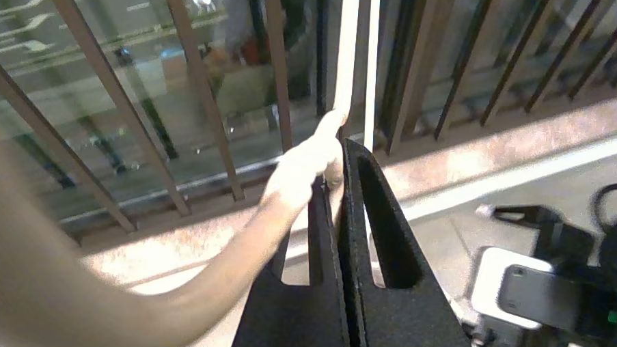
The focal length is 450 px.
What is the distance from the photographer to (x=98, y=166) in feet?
2.783

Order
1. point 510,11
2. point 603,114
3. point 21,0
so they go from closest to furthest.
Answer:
point 21,0, point 510,11, point 603,114

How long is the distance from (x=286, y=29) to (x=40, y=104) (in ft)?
1.345

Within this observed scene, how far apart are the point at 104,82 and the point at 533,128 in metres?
1.015

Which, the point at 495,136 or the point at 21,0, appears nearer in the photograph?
the point at 21,0

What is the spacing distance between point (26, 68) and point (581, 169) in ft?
4.526

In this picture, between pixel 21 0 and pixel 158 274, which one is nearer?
pixel 21 0

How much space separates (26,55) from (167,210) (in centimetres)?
47.8

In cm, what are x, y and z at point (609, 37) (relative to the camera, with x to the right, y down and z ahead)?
(67.3, -30.4, 101.2)

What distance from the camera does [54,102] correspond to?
0.689 m

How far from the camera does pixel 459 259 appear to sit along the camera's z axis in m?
1.207

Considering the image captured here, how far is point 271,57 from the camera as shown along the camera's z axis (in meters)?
0.746

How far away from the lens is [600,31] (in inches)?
38.78

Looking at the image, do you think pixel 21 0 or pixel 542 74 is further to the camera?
pixel 542 74

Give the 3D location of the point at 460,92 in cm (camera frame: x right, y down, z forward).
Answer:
(32.9, -17.7, 97.9)

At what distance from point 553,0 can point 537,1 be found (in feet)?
0.090

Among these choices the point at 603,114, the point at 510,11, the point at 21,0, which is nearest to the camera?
the point at 21,0

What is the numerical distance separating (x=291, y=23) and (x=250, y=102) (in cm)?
18.5

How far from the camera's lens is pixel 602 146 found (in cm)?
121.0

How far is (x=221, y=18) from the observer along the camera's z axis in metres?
0.663

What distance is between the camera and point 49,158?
795mm

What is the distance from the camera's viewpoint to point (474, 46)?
86.7 centimetres

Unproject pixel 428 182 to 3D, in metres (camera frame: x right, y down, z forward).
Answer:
(0.286, 0.020, 1.074)
